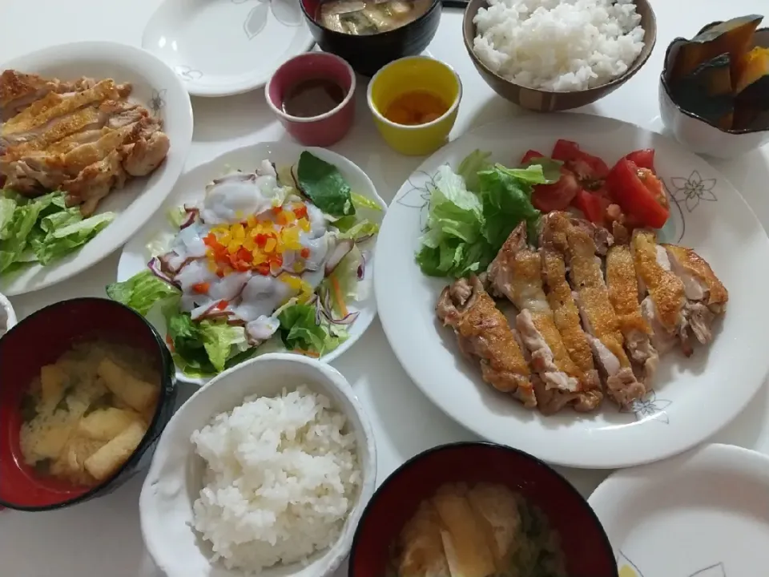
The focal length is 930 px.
How wide do my fingers need to spread to hold the small pink sauce cup located at 323,122? Give it in cm. 6.7
How wide do my fingers need to spread to hold the yellow sauce cup located at 411,82? Give it in cm. 6.8
length the grilled chicken slice located at 593,304 please
Give it in cm. 12.3
